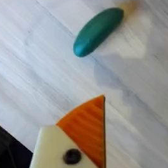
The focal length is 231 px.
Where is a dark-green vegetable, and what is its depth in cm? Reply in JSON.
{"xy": [98, 31], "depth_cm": 33.6}
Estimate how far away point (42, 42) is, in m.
0.380
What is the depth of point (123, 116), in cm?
38.4
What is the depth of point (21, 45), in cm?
38.8
